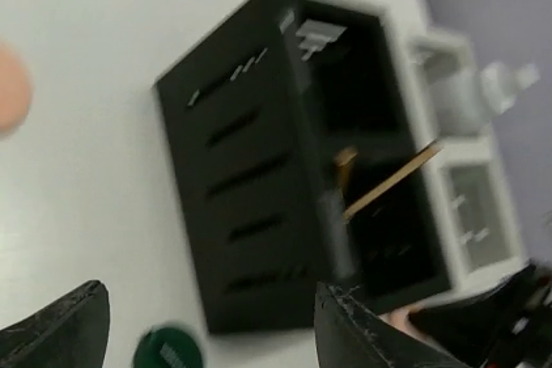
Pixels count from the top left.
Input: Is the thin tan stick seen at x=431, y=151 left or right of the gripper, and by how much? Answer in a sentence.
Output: Measured left/right from the fingertips, the thin tan stick seen at x=431, y=151 sits 12.8 centimetres to the right.
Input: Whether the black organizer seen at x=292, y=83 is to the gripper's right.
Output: Yes
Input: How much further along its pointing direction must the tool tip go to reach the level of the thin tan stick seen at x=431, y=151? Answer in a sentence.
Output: The gripper's remaining advance to be level with the thin tan stick seen at x=431, y=151 is 15.8 centimetres.
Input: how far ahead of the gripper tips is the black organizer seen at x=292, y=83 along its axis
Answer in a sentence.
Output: Only counting the approach direction, the black organizer seen at x=292, y=83 is forward of the fingertip plane by 15.5 centimetres.
